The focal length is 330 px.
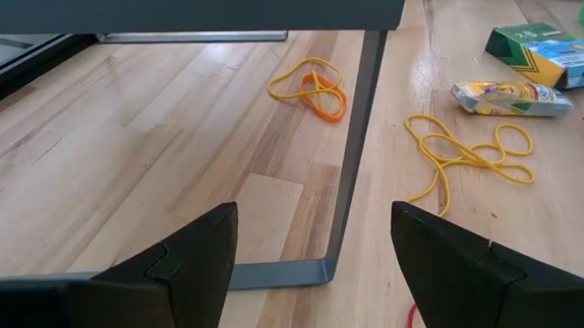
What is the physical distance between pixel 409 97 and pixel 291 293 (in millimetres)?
227

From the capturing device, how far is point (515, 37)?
37.1 cm

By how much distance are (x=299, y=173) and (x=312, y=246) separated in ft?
0.203

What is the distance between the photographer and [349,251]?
199 millimetres

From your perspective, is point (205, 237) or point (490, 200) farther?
point (490, 200)

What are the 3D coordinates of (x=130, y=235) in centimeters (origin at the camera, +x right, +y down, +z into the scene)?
(-10.0, 4.4, 20.2)

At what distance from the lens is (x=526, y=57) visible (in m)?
0.354

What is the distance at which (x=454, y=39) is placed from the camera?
42.3 centimetres

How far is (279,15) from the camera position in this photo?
8.0cm

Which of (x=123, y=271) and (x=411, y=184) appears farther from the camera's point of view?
(x=411, y=184)

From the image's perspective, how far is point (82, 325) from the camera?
37mm

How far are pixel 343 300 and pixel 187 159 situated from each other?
5.98 inches

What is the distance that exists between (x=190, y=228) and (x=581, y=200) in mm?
275

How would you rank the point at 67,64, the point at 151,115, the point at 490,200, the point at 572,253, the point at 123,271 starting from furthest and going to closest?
the point at 67,64
the point at 151,115
the point at 490,200
the point at 572,253
the point at 123,271

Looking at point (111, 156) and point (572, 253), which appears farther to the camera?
point (111, 156)

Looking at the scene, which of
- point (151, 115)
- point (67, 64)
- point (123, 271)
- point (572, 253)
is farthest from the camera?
point (67, 64)

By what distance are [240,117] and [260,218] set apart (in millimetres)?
113

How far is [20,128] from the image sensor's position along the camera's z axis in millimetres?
274

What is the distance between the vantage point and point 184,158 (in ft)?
0.827

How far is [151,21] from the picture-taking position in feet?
0.257

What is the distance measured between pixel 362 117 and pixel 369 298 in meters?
0.114

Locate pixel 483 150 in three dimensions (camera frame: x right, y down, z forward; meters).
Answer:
(0.156, -0.011, 0.269)

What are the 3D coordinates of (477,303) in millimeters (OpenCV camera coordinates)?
(37, 28, 66)
